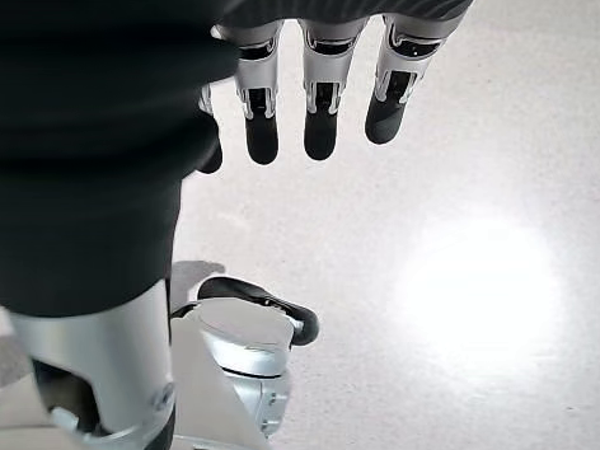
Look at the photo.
- range to the spot at pixel x=75, y=5: 0.044 meters.
- sensor-to-spot at pixel x=318, y=69 distance: 0.142 meters.
- measured depth of the spot at pixel x=54, y=170: 0.049 meters.
- the spot at pixel x=74, y=408–the spot at pixel x=75, y=5 distance: 0.064 meters.
- range to the spot at pixel x=27, y=251: 0.053 meters.
